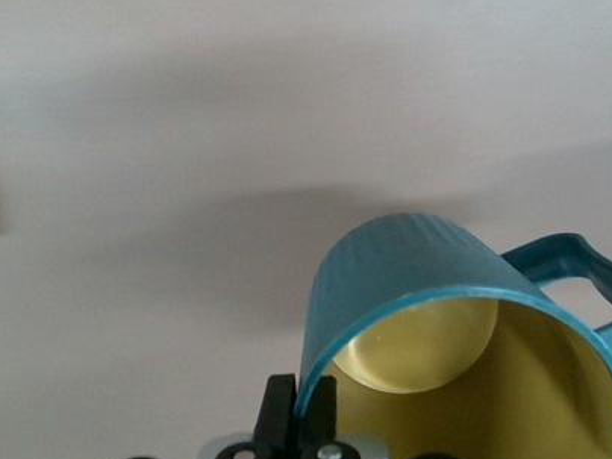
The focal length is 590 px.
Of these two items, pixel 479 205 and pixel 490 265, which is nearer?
pixel 490 265

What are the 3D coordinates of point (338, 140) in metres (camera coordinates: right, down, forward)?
(0.018, -0.049, 0.316)

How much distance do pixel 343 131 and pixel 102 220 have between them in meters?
0.149

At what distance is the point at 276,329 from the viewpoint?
0.356 metres

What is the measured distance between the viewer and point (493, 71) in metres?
0.296

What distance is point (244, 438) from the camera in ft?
0.426

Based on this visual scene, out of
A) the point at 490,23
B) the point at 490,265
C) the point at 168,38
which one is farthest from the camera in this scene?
the point at 168,38

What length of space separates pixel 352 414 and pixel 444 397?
0.124 feet

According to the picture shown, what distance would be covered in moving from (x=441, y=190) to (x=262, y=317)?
12.9 cm

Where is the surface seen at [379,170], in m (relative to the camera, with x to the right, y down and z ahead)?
(0.041, -0.033, 0.319)

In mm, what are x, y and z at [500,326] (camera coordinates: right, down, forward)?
(76, 38, 227)

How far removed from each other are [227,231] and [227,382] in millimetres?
99

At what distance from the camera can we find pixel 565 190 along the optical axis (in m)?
0.311

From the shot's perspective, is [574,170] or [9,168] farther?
[9,168]

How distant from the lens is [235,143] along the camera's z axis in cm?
32.3

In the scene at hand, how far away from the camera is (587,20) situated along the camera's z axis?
0.283 meters

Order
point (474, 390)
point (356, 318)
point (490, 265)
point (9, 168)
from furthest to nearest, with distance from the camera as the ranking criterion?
point (9, 168) > point (474, 390) > point (490, 265) > point (356, 318)

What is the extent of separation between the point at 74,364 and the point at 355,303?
28.8cm

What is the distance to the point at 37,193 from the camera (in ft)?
1.131

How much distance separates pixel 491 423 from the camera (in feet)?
0.675

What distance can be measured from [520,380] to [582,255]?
0.070 meters

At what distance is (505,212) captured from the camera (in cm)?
31.9

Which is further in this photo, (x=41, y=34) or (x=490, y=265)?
(x=41, y=34)
